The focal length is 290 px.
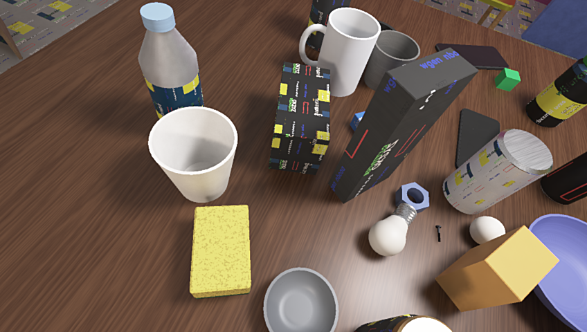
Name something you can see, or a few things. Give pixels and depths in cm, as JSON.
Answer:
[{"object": "bottle", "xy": [168, 62], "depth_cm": 31.0}, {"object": "box", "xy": [399, 119], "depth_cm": 25.9}, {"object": "sponge", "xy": [220, 252], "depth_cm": 30.6}, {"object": "can", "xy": [498, 171], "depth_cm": 34.7}]

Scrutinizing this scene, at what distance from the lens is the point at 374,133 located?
294 millimetres

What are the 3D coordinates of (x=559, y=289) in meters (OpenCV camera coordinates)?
(0.346, 0.161, 0.381)

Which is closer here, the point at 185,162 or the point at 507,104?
the point at 185,162

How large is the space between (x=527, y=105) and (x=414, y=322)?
550 millimetres

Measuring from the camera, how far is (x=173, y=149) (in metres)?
0.353

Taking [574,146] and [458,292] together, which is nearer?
[458,292]

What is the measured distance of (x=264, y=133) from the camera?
449 mm

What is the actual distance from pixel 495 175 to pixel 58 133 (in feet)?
1.855

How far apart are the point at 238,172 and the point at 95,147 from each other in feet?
0.632

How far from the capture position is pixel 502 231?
1.231 ft

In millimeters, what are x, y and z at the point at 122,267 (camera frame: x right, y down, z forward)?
(-188, 111, 322)

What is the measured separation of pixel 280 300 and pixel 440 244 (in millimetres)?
228

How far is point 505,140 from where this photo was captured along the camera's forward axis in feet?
1.124

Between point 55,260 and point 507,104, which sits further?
point 507,104

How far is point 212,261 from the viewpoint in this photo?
30.0 centimetres

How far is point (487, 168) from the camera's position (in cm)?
35.8

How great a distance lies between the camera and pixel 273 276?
340mm
